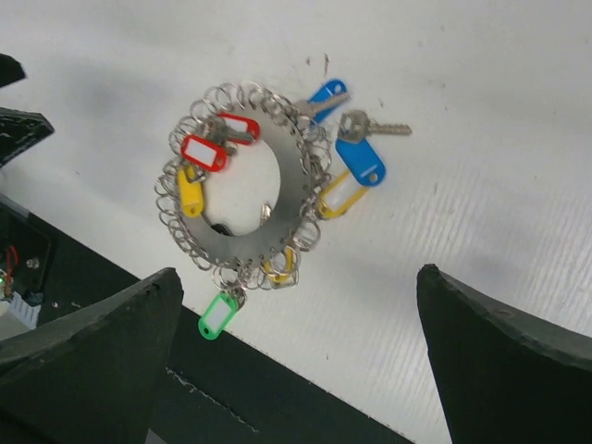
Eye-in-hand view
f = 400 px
Input: If the red tag at x=206, y=154 were picked up and set down at the blue tag at x=364, y=164, which way would it have moved across the image: left or right? Answer in JSON.
Output: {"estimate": "right"}
Input: To land on the yellow tag at x=190, y=190, should the green tag at x=223, y=309 move up or down on screen? Answer in JSON.
Output: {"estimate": "up"}
Input: Relative to the green tag at x=223, y=309, is the blue tag at x=364, y=164 on the left or the right in the image? Answer in JSON.
Output: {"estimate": "right"}
Input: Considering the gripper fingers open to 4 centimetres, is the blue tag at x=364, y=164 too wide to fit between them? Answer in JSON.
Output: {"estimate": false}
Input: The blue tag at x=364, y=164: which way does the yellow tag at x=190, y=190 have to move to get there, right or left? Answer in JSON.
Output: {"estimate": "right"}
Input: On the screen, to get to the green tag at x=223, y=309, which vertical direction does the red tag at x=206, y=154 need to take? Answer in JSON.
Output: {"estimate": "down"}
Input: To get the blue tag at x=364, y=164 onto the green tag at x=223, y=309, is the required image direction down or up? Answer in JSON.
Output: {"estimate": "down"}
